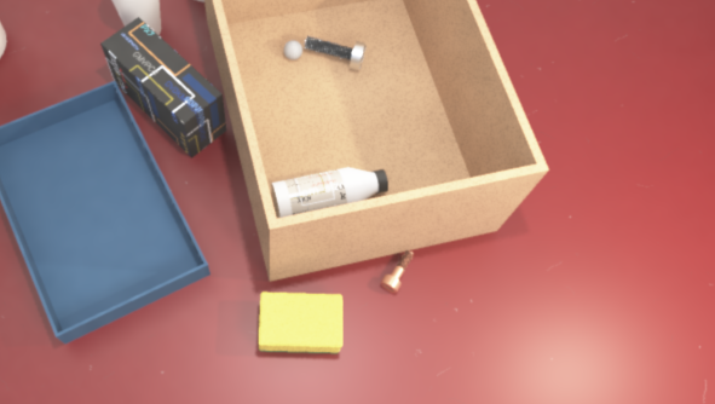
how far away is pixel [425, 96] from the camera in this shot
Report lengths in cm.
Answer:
93.4
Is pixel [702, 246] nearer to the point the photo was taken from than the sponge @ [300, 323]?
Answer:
No.
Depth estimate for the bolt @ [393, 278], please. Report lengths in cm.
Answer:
79.5
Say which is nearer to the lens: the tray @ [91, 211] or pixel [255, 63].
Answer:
tray @ [91, 211]
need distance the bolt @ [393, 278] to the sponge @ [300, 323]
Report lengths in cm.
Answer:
12.9
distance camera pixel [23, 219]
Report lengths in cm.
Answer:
78.7
